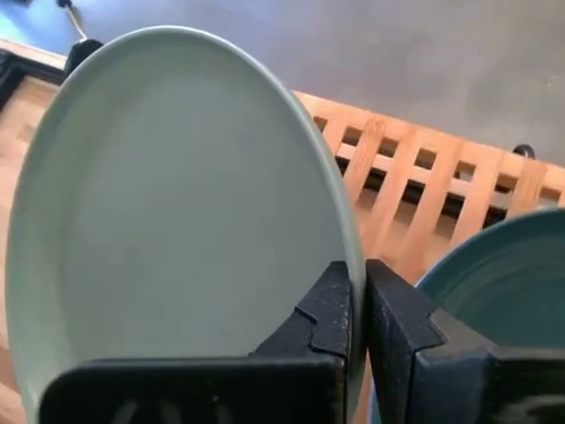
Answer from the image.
Input: Distance of pixel (412, 65) from the lens? Spell it out.
Output: Five feet
Input: How far is pixel (412, 65) from pixel (53, 336)? Spell it out.
Output: Five feet
Input: Which is further into the scene, pixel (526, 41) or pixel (278, 190)?
Output: Pixel (526, 41)
Input: Can you tell me whether pixel (425, 27) or pixel (53, 336) is closer to the camera?
Output: Pixel (53, 336)
Input: Tell me the distance between the camera and pixel (338, 84). Spell it out.
Output: Five feet
Input: How much distance separates the camera from pixel (271, 60)? Spell it out.
Output: Five feet
